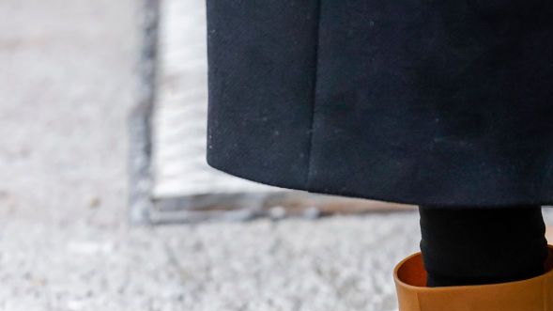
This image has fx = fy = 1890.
Distance from camera to the black sock: does it exceed 200 centimetres? (yes/no)
No
depth from camera for point x=268, y=47
Roughly is fine. Spell it out.
One hundred thirty-five centimetres
What distance is the black coat hem from the camera at? Roughly is fine. Spell it out.
One hundred thirty-two centimetres
More than 100 centimetres between the camera and point x=488, y=302? (yes/no)
Yes
